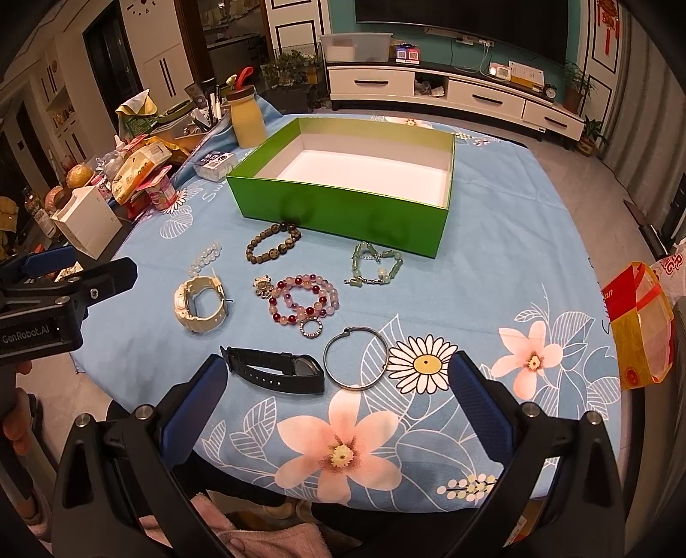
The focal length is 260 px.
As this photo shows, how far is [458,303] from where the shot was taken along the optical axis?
25.8 centimetres

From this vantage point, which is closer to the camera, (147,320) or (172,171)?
(147,320)

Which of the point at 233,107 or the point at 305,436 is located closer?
the point at 305,436

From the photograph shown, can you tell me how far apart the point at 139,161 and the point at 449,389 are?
1.902 feet

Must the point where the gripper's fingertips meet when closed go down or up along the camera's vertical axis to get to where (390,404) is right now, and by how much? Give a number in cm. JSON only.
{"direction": "down", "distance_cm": 7.2}

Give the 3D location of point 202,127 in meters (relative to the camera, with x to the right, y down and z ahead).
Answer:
(-0.309, -0.343, 0.467)

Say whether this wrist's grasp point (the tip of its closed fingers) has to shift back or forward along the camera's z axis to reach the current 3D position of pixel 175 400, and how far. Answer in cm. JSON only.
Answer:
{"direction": "back", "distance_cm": 5.7}

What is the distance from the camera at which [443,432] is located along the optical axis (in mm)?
186

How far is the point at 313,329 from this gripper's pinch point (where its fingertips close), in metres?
0.131

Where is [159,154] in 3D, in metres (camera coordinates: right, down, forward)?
(-0.343, -0.238, 0.375)

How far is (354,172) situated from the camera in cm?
40.4

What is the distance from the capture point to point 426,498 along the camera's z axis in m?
0.153

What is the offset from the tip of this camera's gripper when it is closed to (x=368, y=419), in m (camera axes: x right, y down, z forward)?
(0.024, 0.083, 0.073)

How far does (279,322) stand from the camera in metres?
0.264

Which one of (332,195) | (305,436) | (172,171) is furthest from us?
(172,171)

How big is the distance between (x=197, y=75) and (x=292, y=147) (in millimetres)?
2567

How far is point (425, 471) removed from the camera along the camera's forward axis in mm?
168

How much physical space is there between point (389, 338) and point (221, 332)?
176 mm

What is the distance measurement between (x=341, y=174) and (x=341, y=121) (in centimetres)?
10.0

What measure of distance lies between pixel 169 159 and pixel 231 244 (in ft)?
1.184

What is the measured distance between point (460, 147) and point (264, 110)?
1.533 ft

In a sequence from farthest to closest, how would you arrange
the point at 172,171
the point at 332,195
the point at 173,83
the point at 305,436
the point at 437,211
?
the point at 173,83
the point at 172,171
the point at 332,195
the point at 437,211
the point at 305,436

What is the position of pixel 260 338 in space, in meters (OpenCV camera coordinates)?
(-0.079, 0.060, 0.255)

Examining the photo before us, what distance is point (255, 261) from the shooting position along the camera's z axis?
0.311 metres

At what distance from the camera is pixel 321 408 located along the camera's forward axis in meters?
0.211

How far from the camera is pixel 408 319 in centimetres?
25.4
